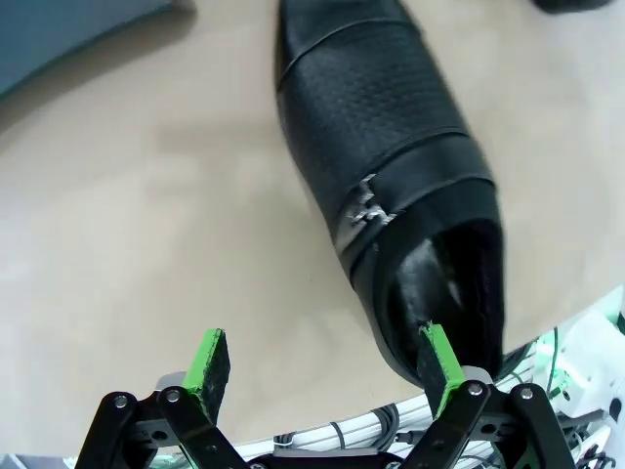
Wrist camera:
[request] What is the true 3D distance from pixel (407,446) to pixel (254,249)? No need to be exact. Say it as you would aloud.
[reply] four hundred sixty-four millimetres
[request] What is the true 3D distance from pixel (135,428) to pixel (20,264)? No need to be exact. Say it as you would aloud.
[reply] two hundred ten millimetres
[request] What is the true 3D distance from pixel (543,177) to pixel (244,432)? No need to be exact. Say it as you would aloud.
[reply] three hundred twenty-five millimetres
[request] What depth would a depth sensor at the camera report for pixel (543,177)? No need to be exact. Say it as you would aloud.
[reply] two hundred forty millimetres
